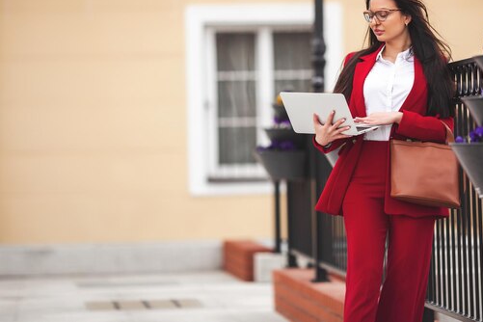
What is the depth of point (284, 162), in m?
11.626
